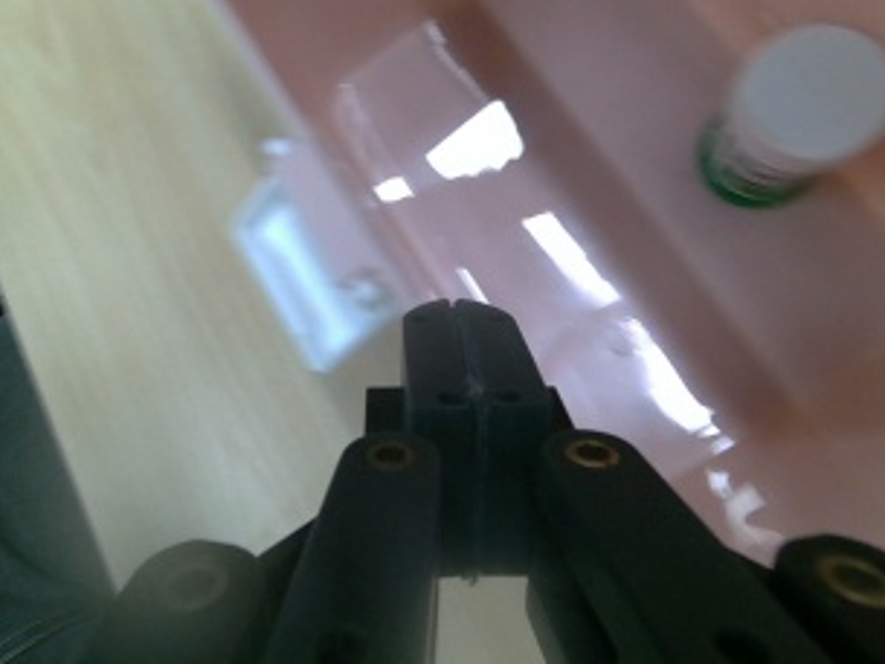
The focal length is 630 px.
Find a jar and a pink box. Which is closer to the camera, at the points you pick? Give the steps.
Jar: pixel (799, 111), depth ~ 17.7 cm
Pink box: pixel (593, 274), depth ~ 23.7 cm
Compare the depths: 17.7 < 23.7
Closer to the camera: jar
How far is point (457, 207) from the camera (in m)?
0.251
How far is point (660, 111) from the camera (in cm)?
24.0
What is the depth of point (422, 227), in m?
0.253
